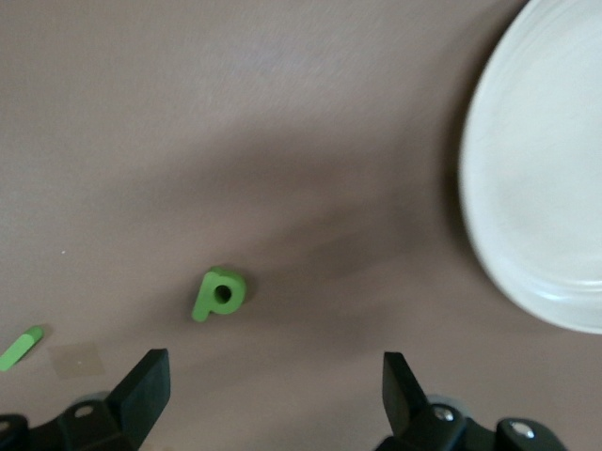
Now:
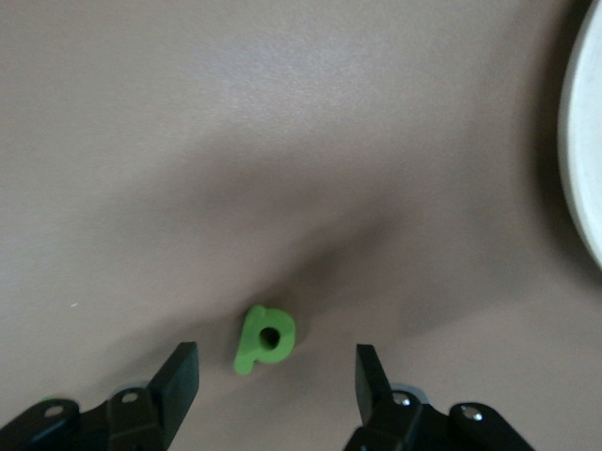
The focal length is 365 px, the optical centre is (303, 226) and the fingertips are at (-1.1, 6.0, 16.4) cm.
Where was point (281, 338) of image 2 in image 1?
[232, 295]
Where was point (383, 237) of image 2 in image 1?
[325, 222]
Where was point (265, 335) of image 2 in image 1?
[219, 291]
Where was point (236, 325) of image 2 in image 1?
[197, 280]
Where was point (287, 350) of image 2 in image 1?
[237, 305]
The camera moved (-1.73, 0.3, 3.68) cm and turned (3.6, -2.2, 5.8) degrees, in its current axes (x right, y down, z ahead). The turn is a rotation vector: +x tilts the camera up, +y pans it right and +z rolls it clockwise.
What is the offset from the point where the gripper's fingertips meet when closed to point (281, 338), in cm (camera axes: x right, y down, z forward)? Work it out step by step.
In image 1: (232, 295)
Lens distortion: small
With the camera's turn undone = (232, 295) rotated by (-3.6, 2.2, -5.8) degrees = (254, 325)
Disparity in x = 254 - 281 = -27 px
Pixels from centre = 254 - 303 = -49 px
Depth = (focal length · move right - pixels from centre · move ahead) / disparity = (365 · (-1.73) - (-49) · 3.68) / (-27) = (-631.45 - (-180.32)) / (-27) = -451.13 / (-27) = 16.7 cm
Right of the camera = (x - centre x) · depth / focal length = (281 - 303) · 16.7 / 365 = -1.0 cm
Down from the camera = (y - centre y) · depth / focal length = (338 - 226) · 16.7 / 365 = 5.1 cm
From the fingertips = (right, down, depth) - fingertips = (-1.0, 5.1, 16.7) - (-1.1, 6.0, 16.4) = (0.1, -0.9, 0.3) cm
Would the fingertips close on that exact spot? yes
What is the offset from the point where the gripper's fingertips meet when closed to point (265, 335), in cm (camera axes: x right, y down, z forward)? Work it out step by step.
In image 1: (219, 291)
Lens distortion: small
With the camera's turn undone = (219, 291) rotated by (-3.6, 2.2, -5.8) degrees = (241, 322)
Disparity in x = 241 - 265 = -24 px
Pixels from centre = 241 - 303 = -62 px
Depth = (focal length · move right - pixels from centre · move ahead) / disparity = (365 · (-1.73) - (-62) · 3.68) / (-24) = (-631.45 - (-228.16)) / (-24) = -403.29 / (-24) = 16.8 cm
Right of the camera = (x - centre x) · depth / focal length = (265 - 303) · 16.8 / 365 = -1.7 cm
Down from the camera = (y - centre y) · depth / focal length = (335 - 226) · 16.8 / 365 = 5.0 cm
From the fingertips = (right, down, depth) - fingertips = (-1.7, 5.0, 16.8) - (-1.1, 6.0, 16.4) = (-0.6, -1.0, 0.4) cm
Would the fingertips close on that exact spot? maybe
